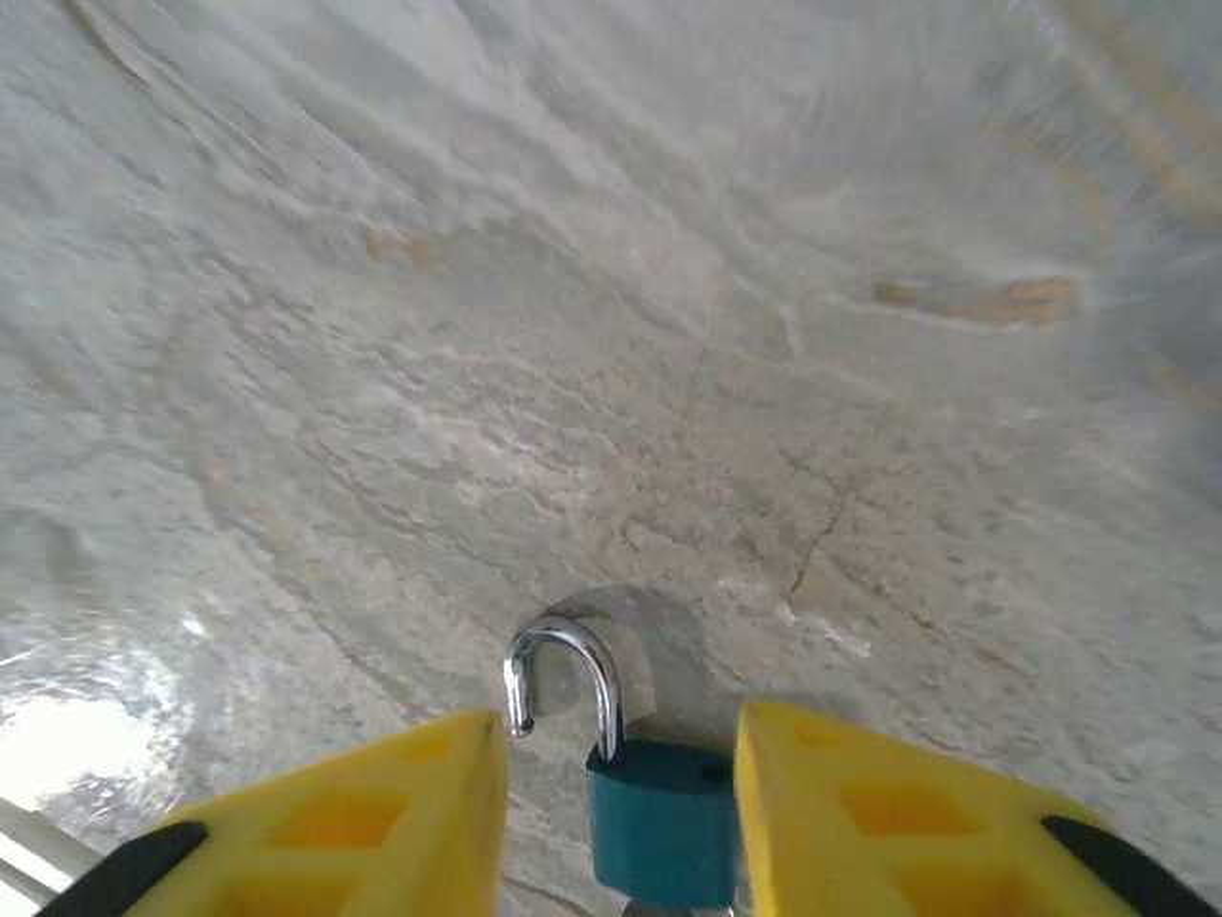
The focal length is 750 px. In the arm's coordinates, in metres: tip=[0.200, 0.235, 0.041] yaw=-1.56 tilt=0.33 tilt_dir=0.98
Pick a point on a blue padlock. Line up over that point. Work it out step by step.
Blue padlock: pixel (663, 822)
Going straight down, the gripper lands at: (667, 638)
Error right in the image ≈ 0.001 m
Error up in the image ≈ -0.029 m
Image right, in the arm's axes = (cos(yaw), sin(yaw)) = (cos(-1.56), sin(-1.56)) = (0.011, -1.000)
Image up, in the arm's axes = (-sin(yaw), cos(yaw)) = (1.000, 0.011)
Move = error right · image right + error up · image up = 0.001 · (0.011, -1.000) + (-0.029) · (1.000, 0.011) = (-0.029, -0.001) m
Target = tip + move = (0.200, 0.235) + (-0.029, -0.001) = (0.171, 0.234) m
Distance to move = √((-0.029)² + (-0.001)²) = 0.029 m
Lined up before the move (within 0.02 m)? 0.029 ≥ 0.02, so no
